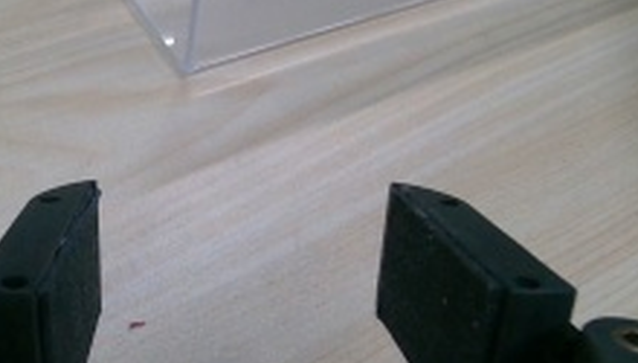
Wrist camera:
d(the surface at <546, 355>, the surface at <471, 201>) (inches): 4.1
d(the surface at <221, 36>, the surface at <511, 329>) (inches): 4.9
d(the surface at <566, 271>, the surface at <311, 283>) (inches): 2.8
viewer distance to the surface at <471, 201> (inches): 7.2
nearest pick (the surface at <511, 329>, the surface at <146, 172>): surface at <511, 329>
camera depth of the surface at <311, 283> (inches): 6.1
